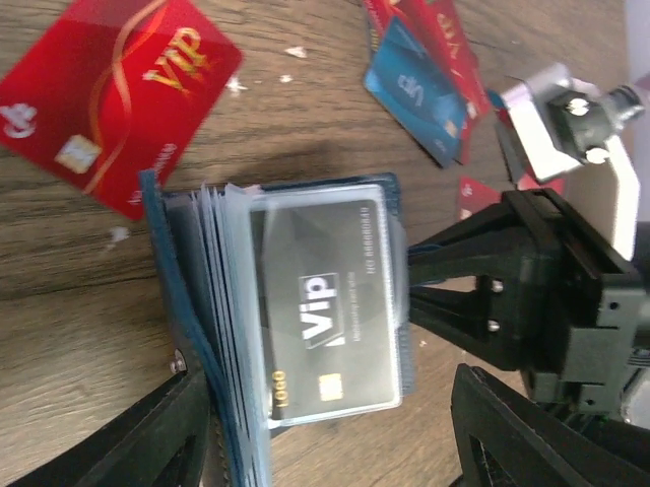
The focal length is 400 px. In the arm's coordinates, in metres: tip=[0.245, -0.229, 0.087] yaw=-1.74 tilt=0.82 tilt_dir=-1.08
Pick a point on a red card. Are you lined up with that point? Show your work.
Red card: at (107, 100)
Where the gripper would land if lowered straight down: (200, 341)
Error right in the image: about -0.034 m
Error up in the image: about 0.087 m
Image right, in the arm's axes = (cos(yaw), sin(yaw)) = (cos(-1.74), sin(-1.74)) = (-0.168, -0.986)
Image up, in the arm's axes = (-sin(yaw), cos(yaw)) = (0.986, -0.168)
Move = error right * image right + error up * image up = -0.034 * (-0.168, -0.986) + 0.087 * (0.986, -0.168) = (0.091, 0.019) m
Target = tip + move = (0.245, -0.229) + (0.091, 0.019) = (0.336, -0.210) m
Distance to move = sqrt(0.091^2 + 0.019^2) = 0.093 m
Lined up (within 0.02 m)? 0.093 >= 0.02, so no
